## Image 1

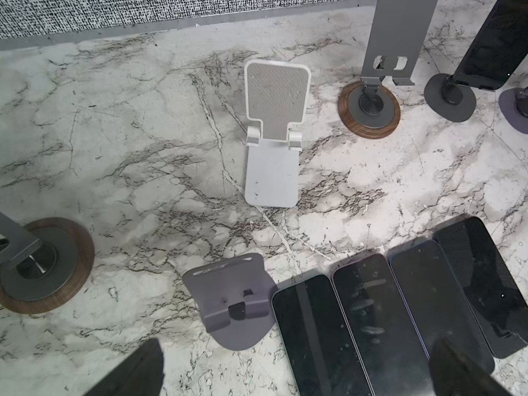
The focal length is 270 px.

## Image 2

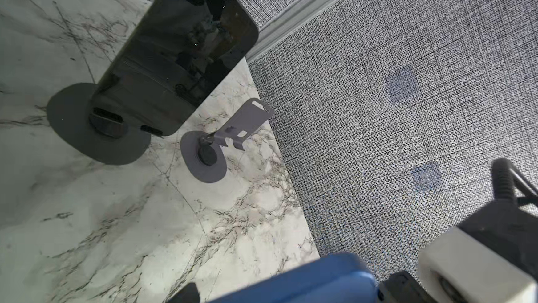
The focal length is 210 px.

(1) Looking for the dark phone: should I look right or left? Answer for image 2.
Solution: left
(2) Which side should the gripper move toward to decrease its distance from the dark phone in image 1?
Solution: right
